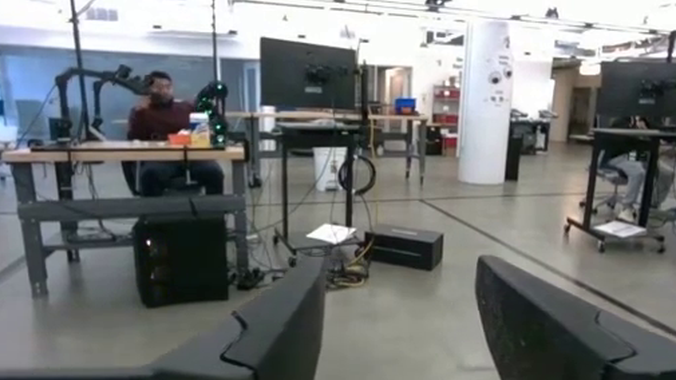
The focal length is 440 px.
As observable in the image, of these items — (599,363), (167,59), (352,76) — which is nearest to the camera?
(599,363)

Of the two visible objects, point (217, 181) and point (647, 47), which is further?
point (647, 47)

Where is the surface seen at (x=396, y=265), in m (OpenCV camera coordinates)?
(0.431, 0.549, 3.133)

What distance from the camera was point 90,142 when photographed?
2783 mm

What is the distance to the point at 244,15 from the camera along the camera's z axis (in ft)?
18.447

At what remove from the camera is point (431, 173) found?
255.91 inches

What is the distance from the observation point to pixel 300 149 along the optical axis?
300.1cm

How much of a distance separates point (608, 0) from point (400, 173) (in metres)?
3.454

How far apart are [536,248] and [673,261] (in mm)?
1031

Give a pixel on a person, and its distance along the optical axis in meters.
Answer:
(163, 117), 3.004 meters

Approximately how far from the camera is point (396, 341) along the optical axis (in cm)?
209.0

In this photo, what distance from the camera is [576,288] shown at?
2714mm

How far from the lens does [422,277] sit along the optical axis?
2.868 m

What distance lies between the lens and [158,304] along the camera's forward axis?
2.477 m

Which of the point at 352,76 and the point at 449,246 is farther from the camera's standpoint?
the point at 449,246

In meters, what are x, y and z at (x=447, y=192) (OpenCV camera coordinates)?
(1.381, 0.027, 5.405)

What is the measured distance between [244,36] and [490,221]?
377.2cm

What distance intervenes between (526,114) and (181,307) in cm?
545.9
